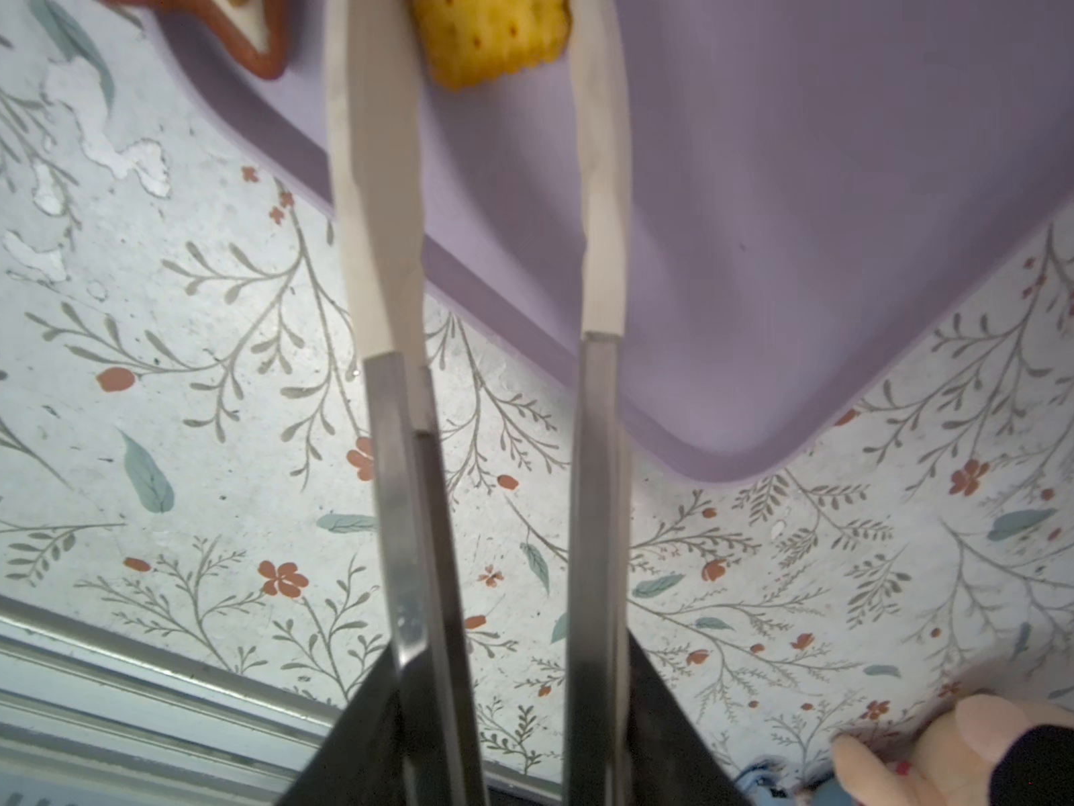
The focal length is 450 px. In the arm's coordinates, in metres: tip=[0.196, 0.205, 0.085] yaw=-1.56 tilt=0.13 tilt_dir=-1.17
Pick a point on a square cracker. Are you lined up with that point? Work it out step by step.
Square cracker: pixel (492, 33)
Going straight down, the gripper lands at: (491, 456)
Gap right in the picture ≈ 0.000 m
Gap up in the picture ≈ 0.114 m
Picture right, in the arm's axes = (cos(yaw), sin(yaw)) = (cos(-1.56), sin(-1.56)) = (0.011, -1.000)
Picture up, in the arm's axes = (-sin(yaw), cos(yaw)) = (1.000, 0.011)
Move = gap right × picture right + gap up × picture up = 0.000 × (0.011, -1.000) + 0.114 × (1.000, 0.011) = (0.114, 0.001) m
Target = tip + move = (0.196, 0.205) + (0.114, 0.001) = (0.310, 0.206) m
Distance to move = √(0.114² + 0.001²) = 0.114 m
Lined up (within 0.02 m)? 0.114 ≥ 0.02, so no
